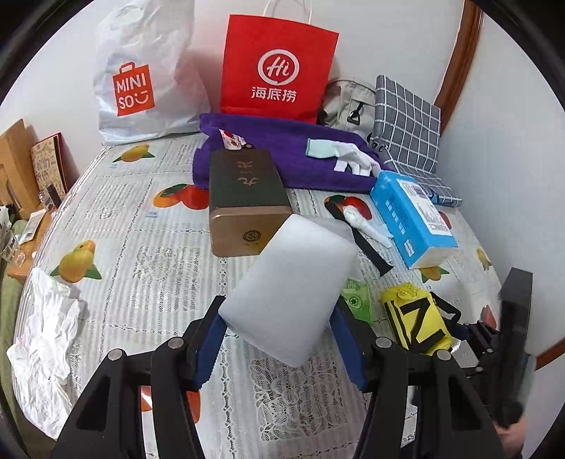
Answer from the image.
far object the Miniso bag at (150, 93) vs the purple towel:
purple towel
true width of the gold-ended dark box (cm):
7.5
the red bag at (277, 63) camera depth (cm):
32.6
closer one (the gold-ended dark box, the white foam block):
white foam block
